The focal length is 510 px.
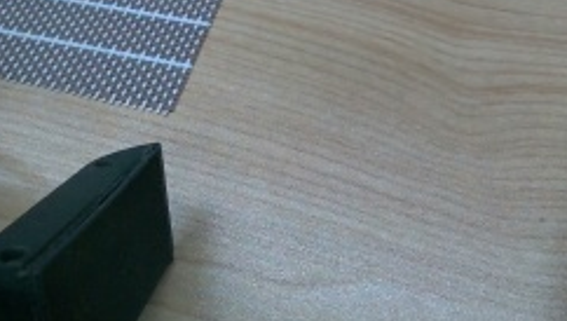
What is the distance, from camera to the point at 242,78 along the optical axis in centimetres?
11.9

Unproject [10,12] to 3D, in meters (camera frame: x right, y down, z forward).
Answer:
(-0.067, -0.037, 0.134)

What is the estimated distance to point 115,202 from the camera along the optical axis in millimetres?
73

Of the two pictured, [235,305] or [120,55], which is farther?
[120,55]

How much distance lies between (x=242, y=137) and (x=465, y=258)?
0.173ft

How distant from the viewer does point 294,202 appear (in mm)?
105

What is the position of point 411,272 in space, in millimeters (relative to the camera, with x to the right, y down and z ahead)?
(24, 21, 96)

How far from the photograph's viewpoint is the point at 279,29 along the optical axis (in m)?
0.123

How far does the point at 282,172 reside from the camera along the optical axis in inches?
4.25

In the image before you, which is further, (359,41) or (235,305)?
(359,41)

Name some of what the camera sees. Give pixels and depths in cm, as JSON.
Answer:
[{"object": "wooden table", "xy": [509, 29], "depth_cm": 11.6}]

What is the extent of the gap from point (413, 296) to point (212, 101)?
60mm

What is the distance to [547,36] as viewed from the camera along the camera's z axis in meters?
0.114

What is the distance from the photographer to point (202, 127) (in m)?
0.114

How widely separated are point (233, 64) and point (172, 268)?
0.048 metres

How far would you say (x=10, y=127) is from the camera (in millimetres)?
120
